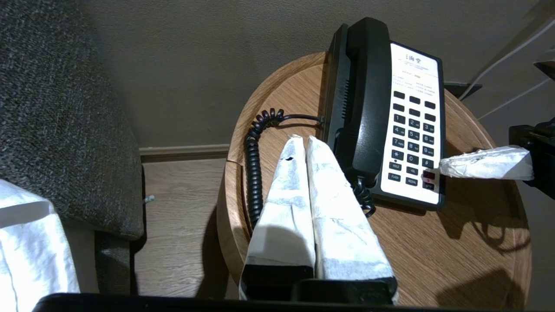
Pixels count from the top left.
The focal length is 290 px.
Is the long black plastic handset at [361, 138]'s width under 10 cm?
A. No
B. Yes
B. Yes

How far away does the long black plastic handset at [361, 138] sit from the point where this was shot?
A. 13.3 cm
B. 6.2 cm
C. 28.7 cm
C. 28.7 cm

